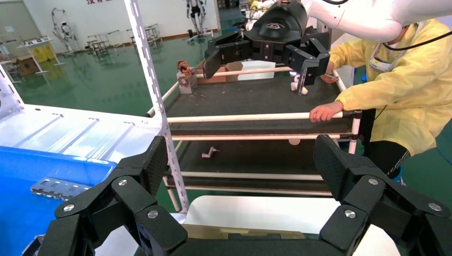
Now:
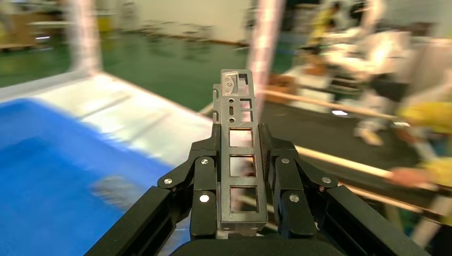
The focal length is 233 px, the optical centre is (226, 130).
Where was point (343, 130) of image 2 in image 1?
[281, 88]
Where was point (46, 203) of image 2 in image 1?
out of view
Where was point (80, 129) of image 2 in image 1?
[8, 151]
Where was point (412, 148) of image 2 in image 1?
[336, 86]
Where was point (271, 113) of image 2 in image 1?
[214, 93]
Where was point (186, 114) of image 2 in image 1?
[111, 117]
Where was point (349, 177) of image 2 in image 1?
[283, 127]
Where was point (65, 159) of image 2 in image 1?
[7, 178]
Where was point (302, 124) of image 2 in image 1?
[244, 94]
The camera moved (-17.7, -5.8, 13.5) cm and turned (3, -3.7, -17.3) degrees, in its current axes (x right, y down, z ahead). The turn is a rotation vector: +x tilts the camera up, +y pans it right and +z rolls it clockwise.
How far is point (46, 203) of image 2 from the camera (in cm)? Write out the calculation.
In image 1: out of view, so can't triangulate
Estimated depth ≈ 30.5 cm
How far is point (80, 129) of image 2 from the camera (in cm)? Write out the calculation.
In image 1: (8, 151)
Lens distortion: small
Corrected for the turn = (8, 151) rotated by (-3, 3.7, 17.3) degrees = (36, 102)
Shift in x = 36 - 80 = -44 px
Pixels from centre = 36 - 226 = -190 px
Depth = (focal length · move right - pixels from centre · move ahead) / shift = (233 · (-17.7) - (-190) · 13.5) / (-44) = (-4124.1 - (-2565)) / (-44) = -1559.1 / (-44) = 35.4 cm
